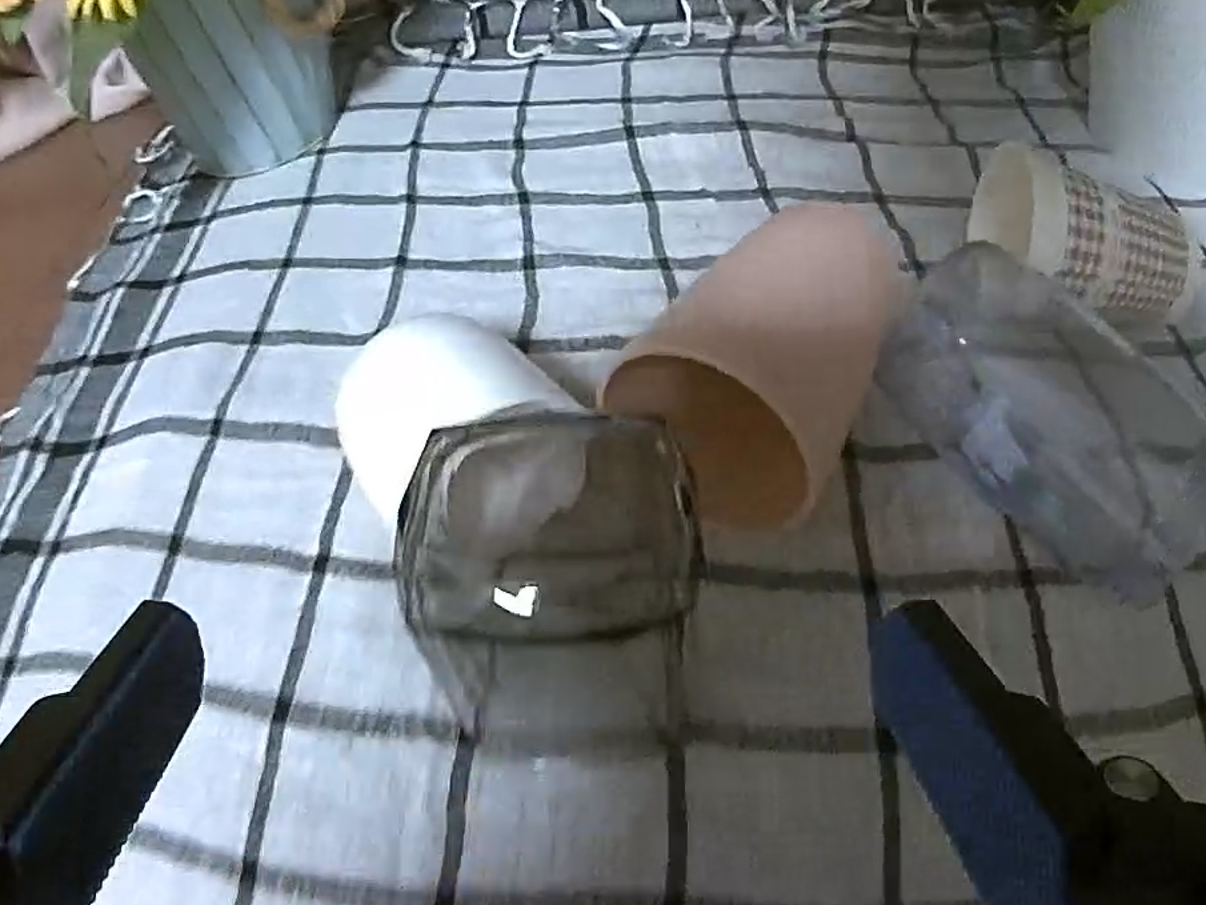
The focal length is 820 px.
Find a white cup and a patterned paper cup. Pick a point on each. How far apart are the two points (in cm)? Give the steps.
White cup: pixel (424, 375), depth ≈ 23.2 cm
Patterned paper cup: pixel (1128, 255), depth ≈ 25.4 cm
Gap across the image ≈ 26.4 cm
Depth gap = 25.4 - 23.2 = 2.2 cm
Total distance = sqrt(gap across the image^2 + depth gap^2) = sqrt(26.4^2 + 2.2^2) = 26.5 cm
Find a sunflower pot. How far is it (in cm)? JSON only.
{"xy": [231, 37], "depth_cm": 37.9}
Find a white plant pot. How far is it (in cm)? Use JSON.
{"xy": [1194, 56], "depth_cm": 29.1}
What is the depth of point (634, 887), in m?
0.182
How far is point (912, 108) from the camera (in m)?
0.420
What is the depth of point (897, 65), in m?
0.458
